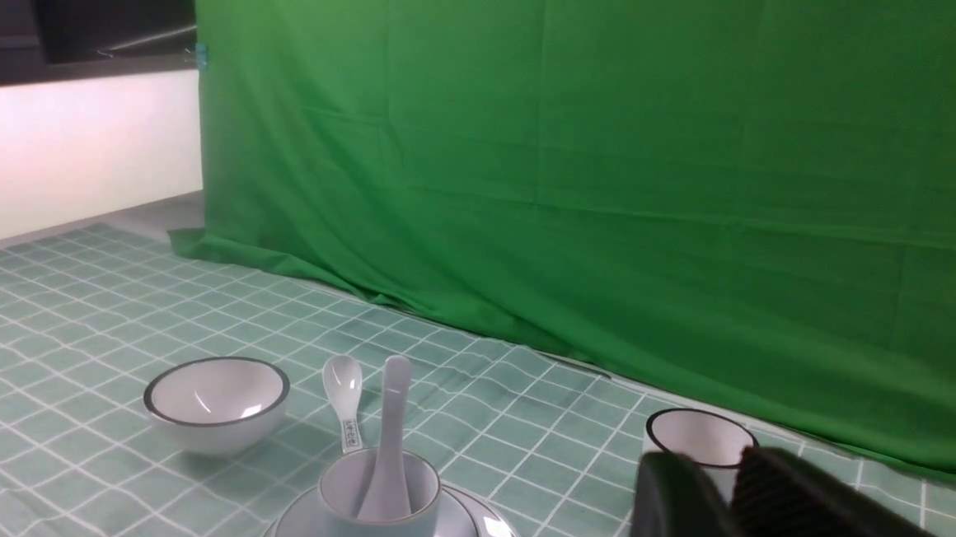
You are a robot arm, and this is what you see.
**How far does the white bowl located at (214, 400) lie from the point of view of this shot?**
63.3 centimetres

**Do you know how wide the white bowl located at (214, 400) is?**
10.7 centimetres

